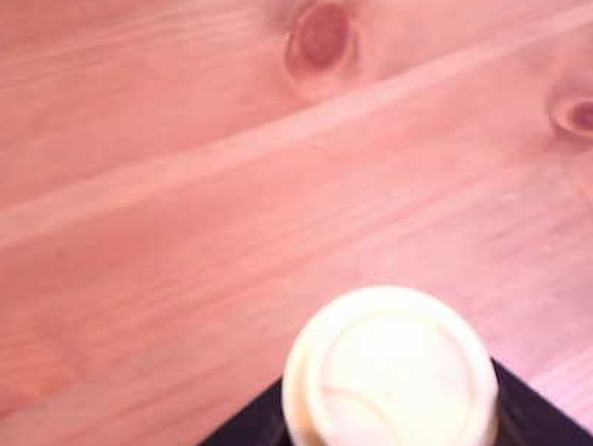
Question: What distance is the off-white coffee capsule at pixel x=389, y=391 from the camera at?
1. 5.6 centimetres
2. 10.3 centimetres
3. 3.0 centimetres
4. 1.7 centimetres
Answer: 2.

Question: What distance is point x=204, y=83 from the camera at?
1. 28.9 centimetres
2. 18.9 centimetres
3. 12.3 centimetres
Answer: 2.

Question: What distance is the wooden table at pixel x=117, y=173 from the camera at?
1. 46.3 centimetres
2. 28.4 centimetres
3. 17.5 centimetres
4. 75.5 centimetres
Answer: 3.

